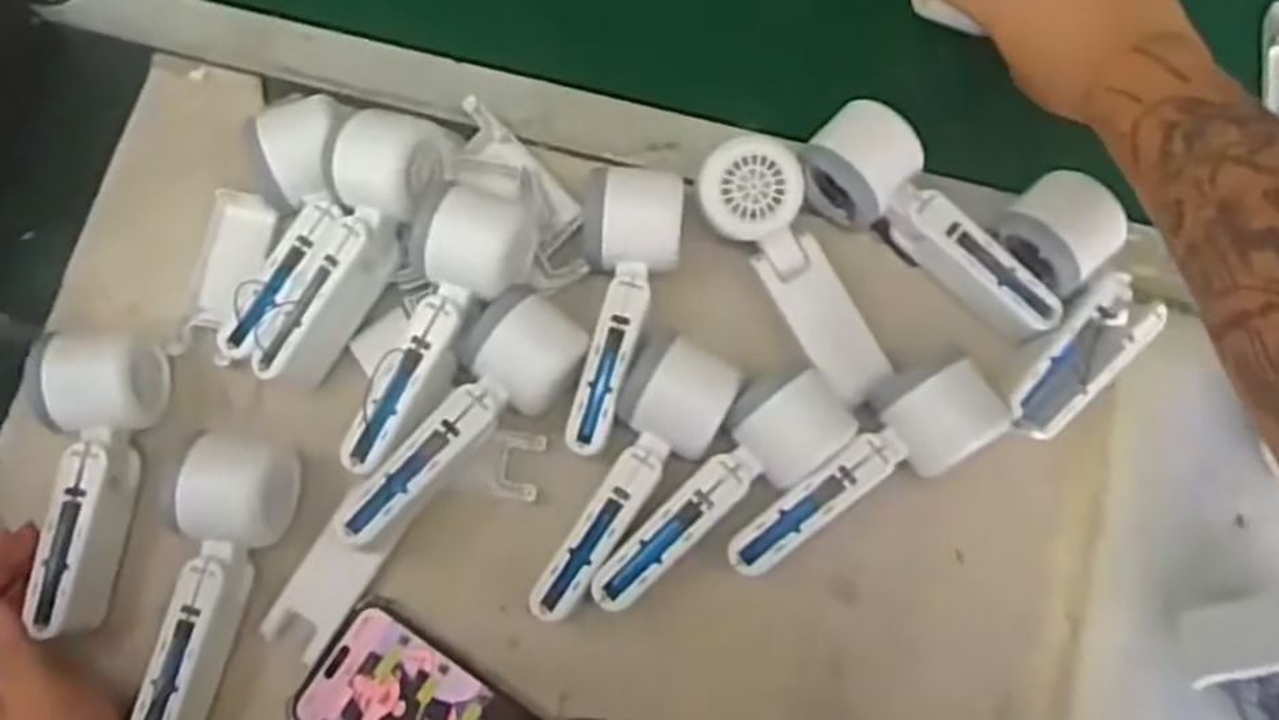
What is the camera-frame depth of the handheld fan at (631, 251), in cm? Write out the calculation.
Opposite edges: (622, 167), (597, 453)
True size parallel to the image plane ≈ 16.2 cm
Apparent size = √((622 − 597)² + (453 − 167)²) = 287 px
Focal length ≈ 920 px
Depth = focal length × true size ÷ apparent size = 920 × 16.2 ÷ 287 = 51.9 cm
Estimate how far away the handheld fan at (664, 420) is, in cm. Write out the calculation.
Opposite edges: (702, 348), (557, 621)
True size parallel to the image plane ≈ 16.6 cm
Apparent size = √((702 − 557)² + (621 − 348)²) = 309 px
Depth = focal length × true size ÷ apparent size = 920 × 16.6 ÷ 309 = 49.4 cm
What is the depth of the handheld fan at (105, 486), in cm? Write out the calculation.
Opposite edges: (97, 334), (93, 628)
True size parallel to the image plane ≈ 16.2 cm
Apparent size = √((97 − 93)² + (628 − 334)²) = 294 px
Depth = focal length × true size ÷ apparent size = 920 × 16.2 ÷ 294 = 50.7 cm
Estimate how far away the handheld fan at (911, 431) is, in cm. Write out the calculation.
Opposite edges: (727, 556), (1002, 399)
True size parallel to the image plane ≈ 17.2 cm
Apparent size = √((1002 − 727)² + (556 − 399)²) = 317 px
Depth = focal length × true size ÷ apparent size = 920 × 17.2 ÷ 317 = 49.9 cm
